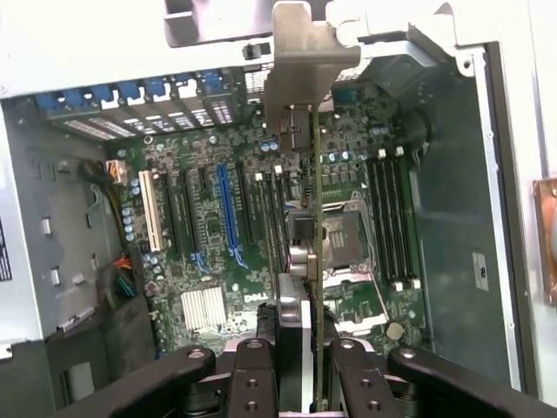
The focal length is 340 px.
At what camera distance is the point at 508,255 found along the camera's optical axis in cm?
24.2

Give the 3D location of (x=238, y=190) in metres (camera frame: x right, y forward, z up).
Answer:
(-0.043, 0.376, 0.025)

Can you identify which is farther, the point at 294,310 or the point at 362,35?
the point at 362,35

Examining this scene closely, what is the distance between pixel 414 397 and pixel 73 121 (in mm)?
303

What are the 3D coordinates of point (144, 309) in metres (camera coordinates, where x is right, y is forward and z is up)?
(-0.136, 0.347, -0.098)

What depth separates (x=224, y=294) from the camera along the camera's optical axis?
381mm

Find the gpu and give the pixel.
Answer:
(317, 252)

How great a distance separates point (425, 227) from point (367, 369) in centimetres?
31.3

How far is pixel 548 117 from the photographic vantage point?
415 millimetres

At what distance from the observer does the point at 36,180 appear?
25.1 centimetres

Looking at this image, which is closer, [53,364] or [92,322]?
[53,364]

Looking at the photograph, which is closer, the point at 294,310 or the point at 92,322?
the point at 294,310

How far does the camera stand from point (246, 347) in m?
0.11

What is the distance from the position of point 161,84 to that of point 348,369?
23.8 cm

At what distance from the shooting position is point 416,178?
1.237 ft

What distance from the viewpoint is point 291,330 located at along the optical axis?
114 mm

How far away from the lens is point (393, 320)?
0.39 meters

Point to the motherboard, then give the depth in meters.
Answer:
[200,261], 0.368 meters
